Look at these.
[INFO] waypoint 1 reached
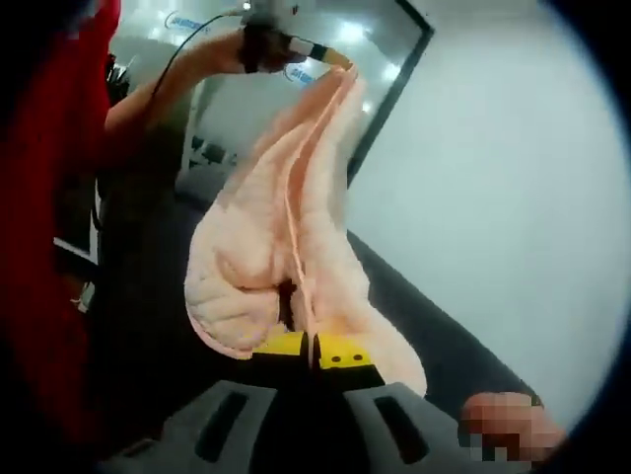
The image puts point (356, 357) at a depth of 8.1 centimetres.
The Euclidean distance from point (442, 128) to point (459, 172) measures 24.1 centimetres.
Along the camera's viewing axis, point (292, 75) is 72.8 centimetres out.
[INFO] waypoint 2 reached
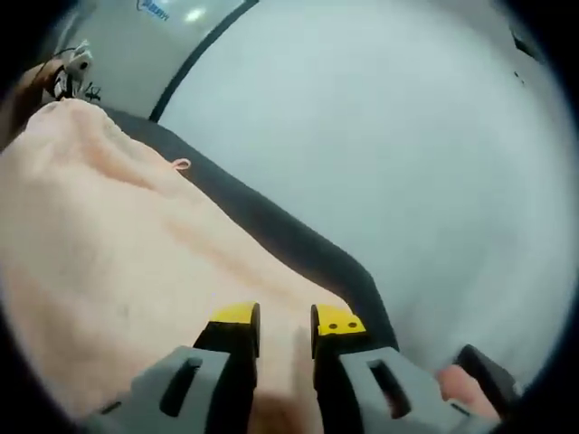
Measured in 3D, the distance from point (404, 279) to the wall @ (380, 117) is 52.4 centimetres.
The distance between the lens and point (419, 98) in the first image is 78.7 centimetres.
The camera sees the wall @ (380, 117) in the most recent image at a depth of 50.2 centimetres.
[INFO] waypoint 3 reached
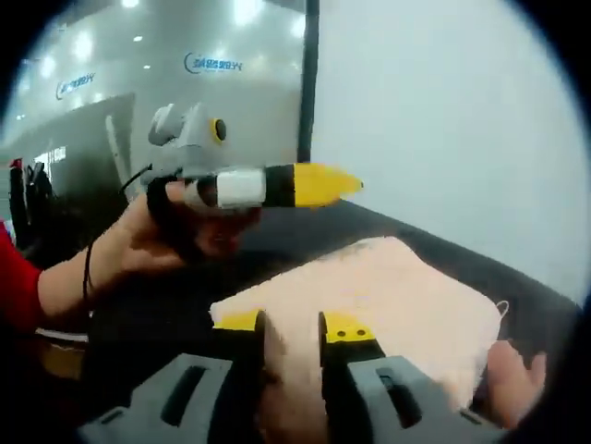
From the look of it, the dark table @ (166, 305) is 14.9 centimetres from the camera.
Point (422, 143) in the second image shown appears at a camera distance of 46.3 centimetres.
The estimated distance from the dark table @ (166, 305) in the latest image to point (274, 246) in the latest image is 18.9 centimetres.
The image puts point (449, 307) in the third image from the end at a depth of 49.9 centimetres.
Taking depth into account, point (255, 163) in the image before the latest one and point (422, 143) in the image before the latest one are 56.4 centimetres apart.
